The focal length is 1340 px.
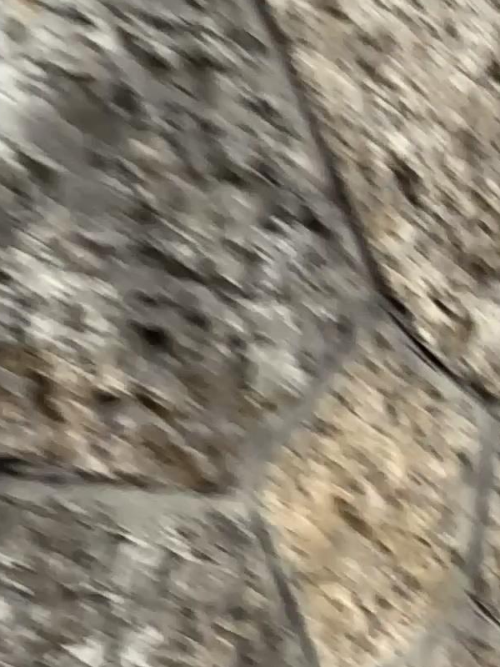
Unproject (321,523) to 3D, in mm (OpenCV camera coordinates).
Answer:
(64, 170, 1210)

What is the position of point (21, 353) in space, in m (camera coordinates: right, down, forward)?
(-0.18, 0.02, 1.08)

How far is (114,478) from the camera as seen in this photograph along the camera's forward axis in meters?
1.12

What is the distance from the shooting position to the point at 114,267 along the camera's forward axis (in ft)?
3.66

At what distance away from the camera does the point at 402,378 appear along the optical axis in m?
1.25

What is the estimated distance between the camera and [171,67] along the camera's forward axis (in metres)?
1.13

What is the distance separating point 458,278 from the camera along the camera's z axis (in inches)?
50.3

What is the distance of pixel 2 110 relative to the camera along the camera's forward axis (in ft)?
3.51

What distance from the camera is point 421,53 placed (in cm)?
125

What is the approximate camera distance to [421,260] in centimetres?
126

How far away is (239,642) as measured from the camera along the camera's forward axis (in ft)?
3.86
